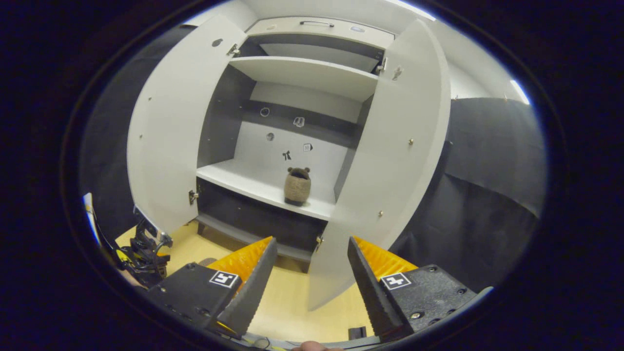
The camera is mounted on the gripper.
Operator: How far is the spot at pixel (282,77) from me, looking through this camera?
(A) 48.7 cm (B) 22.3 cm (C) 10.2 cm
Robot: A
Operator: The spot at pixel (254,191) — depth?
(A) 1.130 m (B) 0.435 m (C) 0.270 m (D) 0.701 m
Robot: B
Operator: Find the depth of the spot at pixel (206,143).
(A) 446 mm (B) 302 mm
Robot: A
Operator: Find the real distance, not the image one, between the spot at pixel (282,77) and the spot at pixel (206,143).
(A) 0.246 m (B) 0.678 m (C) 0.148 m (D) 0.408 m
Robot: D
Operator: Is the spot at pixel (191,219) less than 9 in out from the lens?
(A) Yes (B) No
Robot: B
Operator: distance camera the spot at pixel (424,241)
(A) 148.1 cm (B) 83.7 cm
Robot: B
